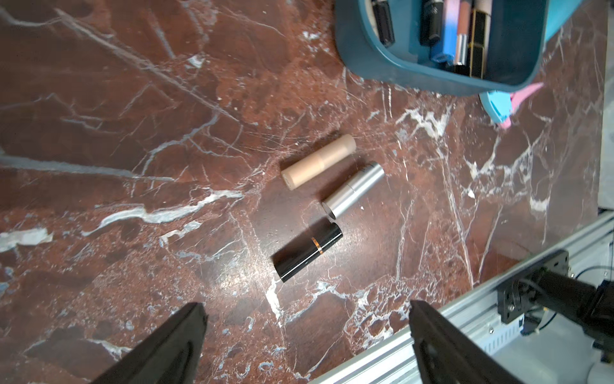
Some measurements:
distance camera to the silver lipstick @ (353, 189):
231 mm
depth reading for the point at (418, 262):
302 mm
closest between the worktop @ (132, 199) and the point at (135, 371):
the point at (135, 371)
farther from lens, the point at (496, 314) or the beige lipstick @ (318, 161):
the point at (496, 314)
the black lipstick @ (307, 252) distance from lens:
222 mm
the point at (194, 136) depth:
192 mm
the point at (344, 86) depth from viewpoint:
237 mm
